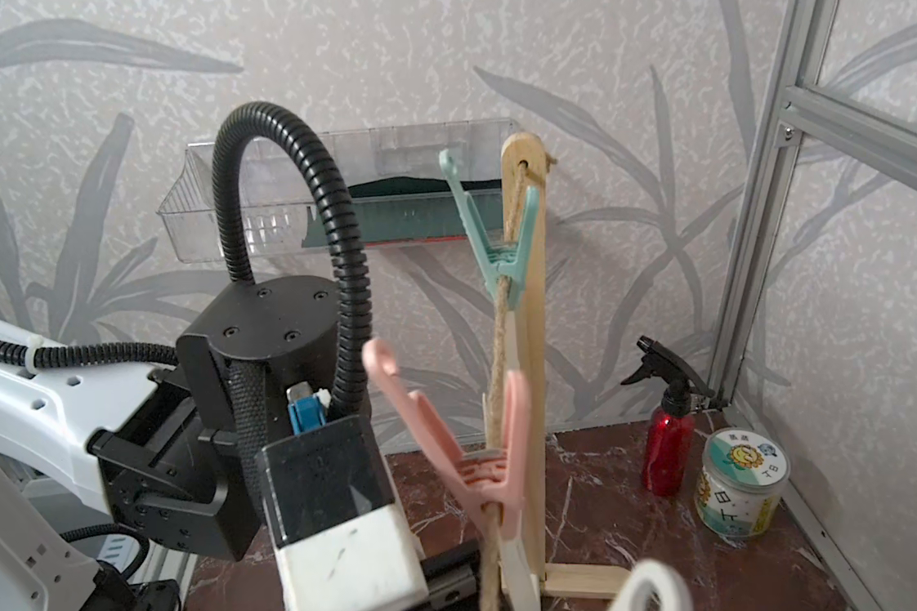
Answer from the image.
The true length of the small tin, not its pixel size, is 113 mm.
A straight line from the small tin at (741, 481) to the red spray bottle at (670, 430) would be 85 mm long.
